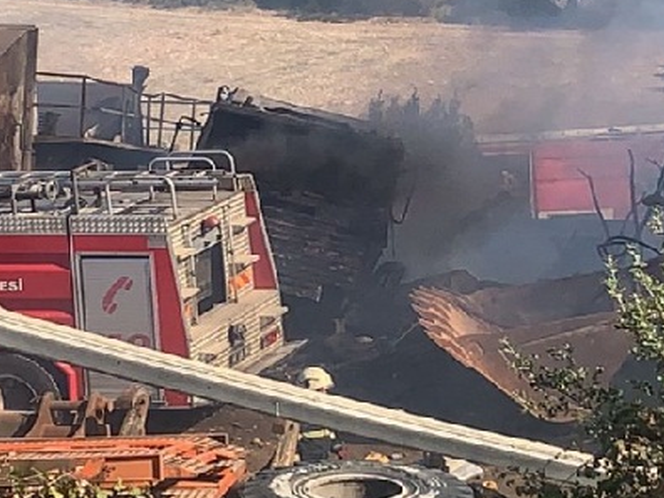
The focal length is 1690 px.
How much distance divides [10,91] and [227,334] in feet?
14.7

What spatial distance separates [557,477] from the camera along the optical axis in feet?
25.3

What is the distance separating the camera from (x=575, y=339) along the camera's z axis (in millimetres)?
12620

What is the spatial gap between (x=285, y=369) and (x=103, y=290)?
237cm

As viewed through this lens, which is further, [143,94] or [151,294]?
[143,94]

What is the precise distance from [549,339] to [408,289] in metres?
4.99

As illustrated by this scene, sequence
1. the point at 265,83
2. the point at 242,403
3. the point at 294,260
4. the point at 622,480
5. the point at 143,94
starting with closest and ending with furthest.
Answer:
the point at 622,480 → the point at 242,403 → the point at 294,260 → the point at 143,94 → the point at 265,83

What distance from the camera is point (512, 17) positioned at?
40070 millimetres

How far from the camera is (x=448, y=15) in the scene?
40.7 meters

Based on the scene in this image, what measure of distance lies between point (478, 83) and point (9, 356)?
21849 mm

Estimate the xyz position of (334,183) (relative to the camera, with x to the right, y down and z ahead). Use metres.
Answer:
(0.03, -0.68, 17.63)

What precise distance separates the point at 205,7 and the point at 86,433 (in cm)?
3314

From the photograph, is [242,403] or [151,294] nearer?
[242,403]

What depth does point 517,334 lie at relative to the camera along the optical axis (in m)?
13.0

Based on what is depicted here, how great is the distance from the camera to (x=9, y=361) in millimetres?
12650

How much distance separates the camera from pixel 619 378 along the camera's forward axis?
12.2 metres

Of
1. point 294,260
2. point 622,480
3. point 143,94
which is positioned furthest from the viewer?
point 143,94

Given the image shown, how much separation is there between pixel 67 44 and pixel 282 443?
29024 millimetres

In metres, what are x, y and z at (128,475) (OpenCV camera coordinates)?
(-1.05, 1.17, 8.76)

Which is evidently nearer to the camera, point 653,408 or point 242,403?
point 653,408

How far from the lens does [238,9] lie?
139ft

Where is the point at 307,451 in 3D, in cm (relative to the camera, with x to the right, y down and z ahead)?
(-17, 145, 1210)

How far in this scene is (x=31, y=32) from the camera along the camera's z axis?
1662 cm
